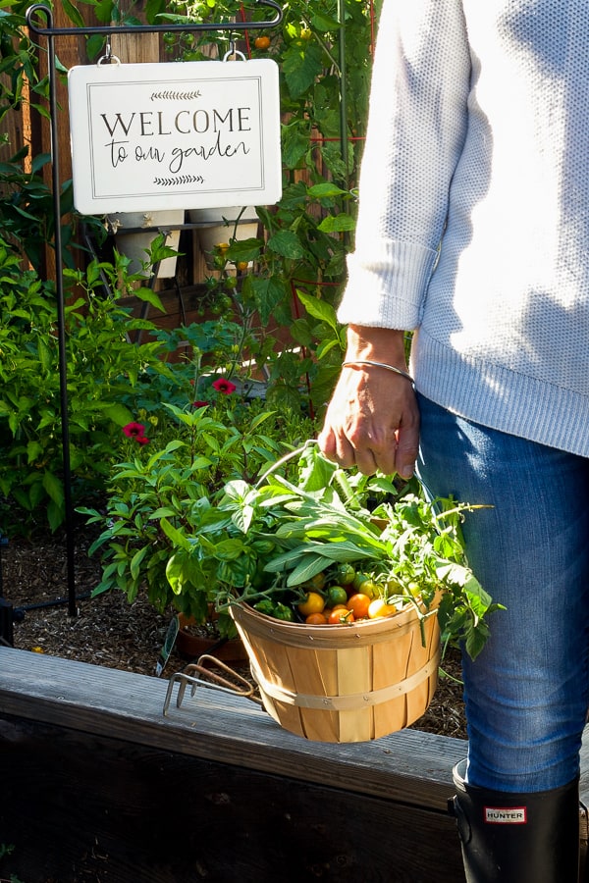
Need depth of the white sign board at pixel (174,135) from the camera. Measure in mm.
Close to 2386 millimeters.
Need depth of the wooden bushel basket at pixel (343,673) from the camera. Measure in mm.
Close to 1753 millimeters.
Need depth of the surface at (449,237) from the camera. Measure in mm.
Close to 1643 millimeters.
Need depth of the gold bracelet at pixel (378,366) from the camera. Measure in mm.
Close to 1649 millimeters.
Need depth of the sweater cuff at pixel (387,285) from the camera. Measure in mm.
Close to 1643 millimeters.
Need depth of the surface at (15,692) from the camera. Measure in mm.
Close to 2185 millimeters.
